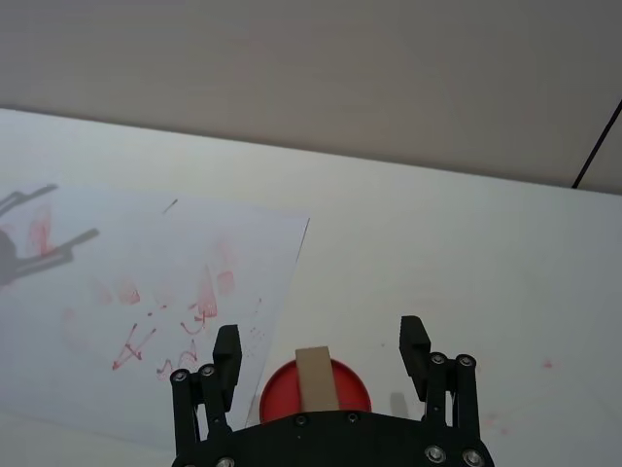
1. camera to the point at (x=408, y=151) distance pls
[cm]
42.0 cm
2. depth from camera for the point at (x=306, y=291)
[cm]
28.9 cm
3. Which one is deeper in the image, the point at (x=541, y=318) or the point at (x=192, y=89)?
The point at (x=192, y=89)
